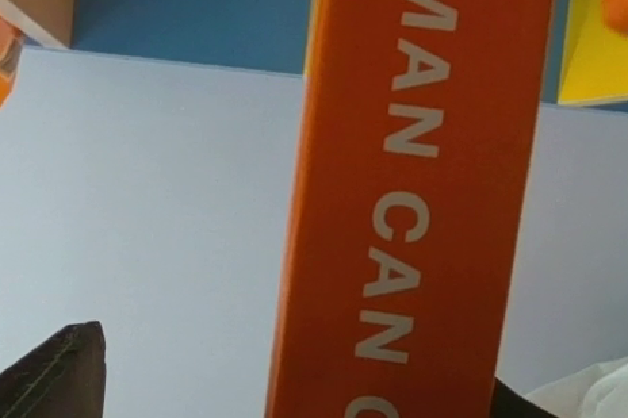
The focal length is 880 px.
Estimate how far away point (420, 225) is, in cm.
9.2
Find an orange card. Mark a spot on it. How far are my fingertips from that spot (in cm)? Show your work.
Where the fingertips would meet: at (243, 337), depth ≈ 14.9 cm
Orange card: at (421, 160), depth ≈ 9.1 cm
Ahead = object depth - fingertip depth = 9.1 - 14.9 = -5.8 cm
Right of the fingertips ≈ 1.9 cm
Down from the fingertips ≈ -2.5 cm
Distance = √(ahead² + right² + down²) = √((-5.8)² + 1.9² + (-2.5)²) = 6.6 cm
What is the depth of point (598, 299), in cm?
61.6
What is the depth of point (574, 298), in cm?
61.8
